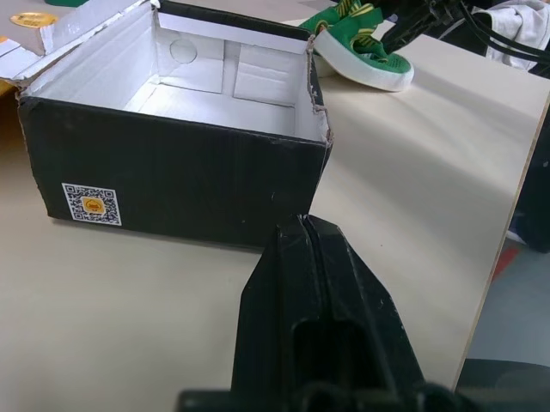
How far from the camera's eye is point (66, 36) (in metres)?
0.17

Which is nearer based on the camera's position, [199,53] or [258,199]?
[258,199]

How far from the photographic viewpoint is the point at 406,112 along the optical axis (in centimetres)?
36.9

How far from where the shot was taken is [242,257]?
0.602 ft

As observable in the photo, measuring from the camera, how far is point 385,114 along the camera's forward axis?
353mm

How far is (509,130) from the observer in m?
0.39

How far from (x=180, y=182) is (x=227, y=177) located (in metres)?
0.02

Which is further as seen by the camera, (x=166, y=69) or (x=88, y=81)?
(x=166, y=69)

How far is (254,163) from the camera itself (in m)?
0.15

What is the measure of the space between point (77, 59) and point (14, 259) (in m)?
0.11

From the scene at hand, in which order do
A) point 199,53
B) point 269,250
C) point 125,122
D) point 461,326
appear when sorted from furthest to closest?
point 199,53 > point 461,326 > point 125,122 > point 269,250

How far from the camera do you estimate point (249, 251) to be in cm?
18.8

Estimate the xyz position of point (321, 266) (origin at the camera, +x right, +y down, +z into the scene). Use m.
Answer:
(0.009, 0.012, 0.068)

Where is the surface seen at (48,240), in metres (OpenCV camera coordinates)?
(-0.114, 0.017, 0.171)

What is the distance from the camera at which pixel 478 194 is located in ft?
0.90

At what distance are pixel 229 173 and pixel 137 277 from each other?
0.07 meters

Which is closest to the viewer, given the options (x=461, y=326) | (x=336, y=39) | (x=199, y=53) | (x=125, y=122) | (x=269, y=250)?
(x=269, y=250)

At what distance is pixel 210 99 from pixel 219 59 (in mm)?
35

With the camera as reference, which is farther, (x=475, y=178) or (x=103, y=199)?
(x=475, y=178)

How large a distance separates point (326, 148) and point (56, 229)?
0.14 meters

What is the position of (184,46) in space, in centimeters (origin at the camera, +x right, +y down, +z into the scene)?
(-7.5, -13.5, 28.3)

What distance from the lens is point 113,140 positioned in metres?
0.15

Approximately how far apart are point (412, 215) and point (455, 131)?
173mm
